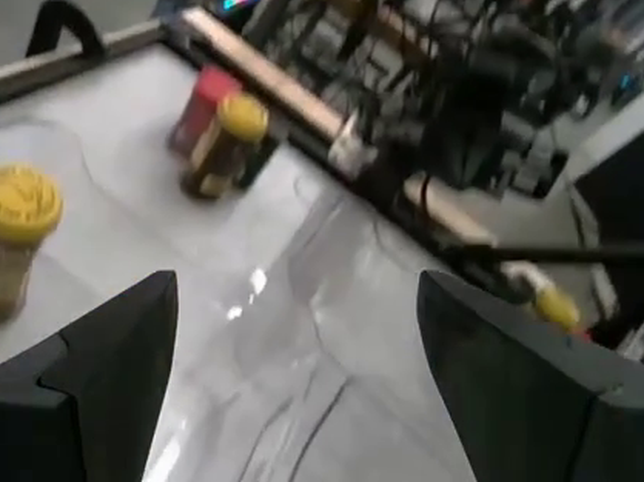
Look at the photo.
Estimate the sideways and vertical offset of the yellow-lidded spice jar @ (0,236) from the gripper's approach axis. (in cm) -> left 14.6 / down 4.8
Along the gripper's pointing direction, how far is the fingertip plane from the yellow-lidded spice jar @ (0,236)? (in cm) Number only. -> 14.4
